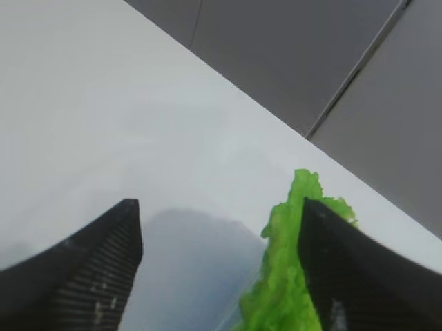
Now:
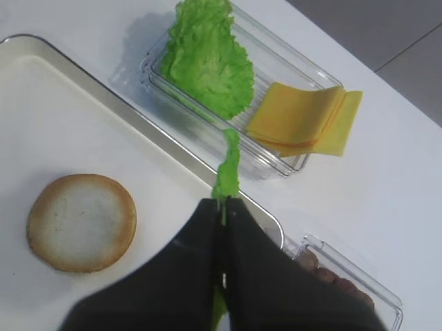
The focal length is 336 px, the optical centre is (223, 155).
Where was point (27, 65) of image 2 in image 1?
out of view
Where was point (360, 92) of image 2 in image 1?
out of view
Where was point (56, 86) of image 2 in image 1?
out of view
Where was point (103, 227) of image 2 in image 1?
out of view
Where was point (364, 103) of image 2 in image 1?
out of view
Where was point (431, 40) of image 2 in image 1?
out of view
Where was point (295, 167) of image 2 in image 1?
out of view
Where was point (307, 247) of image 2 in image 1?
out of view
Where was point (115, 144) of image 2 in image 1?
out of view
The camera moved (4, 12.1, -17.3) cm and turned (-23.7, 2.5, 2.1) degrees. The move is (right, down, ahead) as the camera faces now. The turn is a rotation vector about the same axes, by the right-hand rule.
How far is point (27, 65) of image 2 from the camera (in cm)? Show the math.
Match in image 1: out of view, so can't triangulate
Depth by eye ≈ 36.5 cm
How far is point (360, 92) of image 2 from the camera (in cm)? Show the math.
Match in image 1: out of view, so can't triangulate
Depth by eye ≈ 36.9 cm
